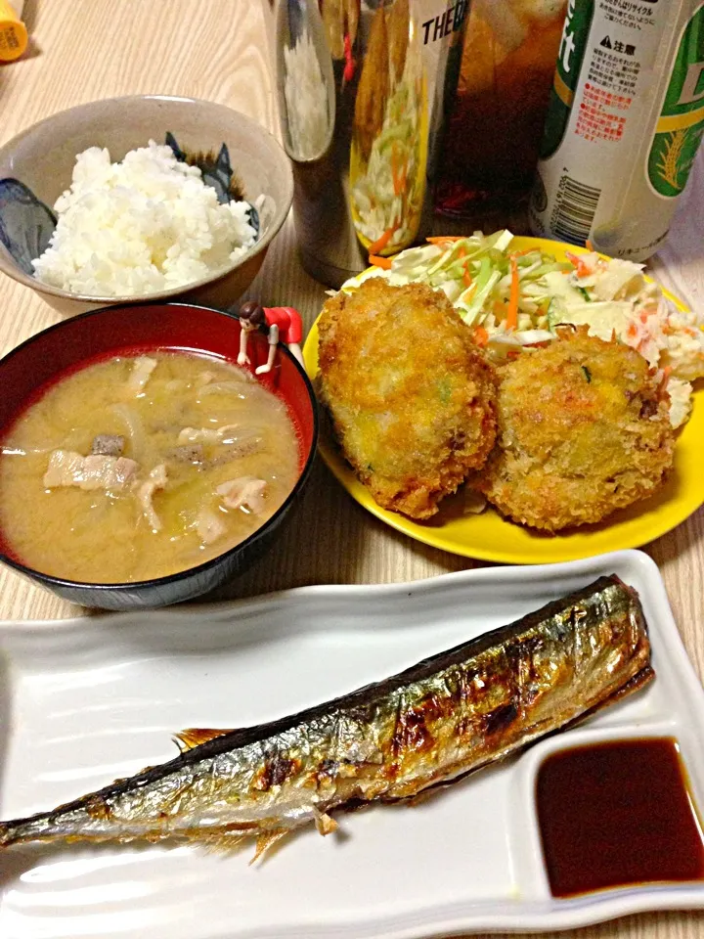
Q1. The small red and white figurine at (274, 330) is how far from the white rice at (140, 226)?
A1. Roughly 8.2 centimetres.

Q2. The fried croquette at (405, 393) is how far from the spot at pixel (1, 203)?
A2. Roughly 18.9 centimetres.

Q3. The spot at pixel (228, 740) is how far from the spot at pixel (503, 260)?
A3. Roughly 23.5 centimetres.

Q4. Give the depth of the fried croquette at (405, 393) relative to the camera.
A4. The camera is 35.9 centimetres from the fried croquette at (405, 393).

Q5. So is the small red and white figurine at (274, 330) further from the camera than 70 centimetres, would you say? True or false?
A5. False.

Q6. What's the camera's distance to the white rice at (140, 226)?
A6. It's roughly 40.3 centimetres from the lens.

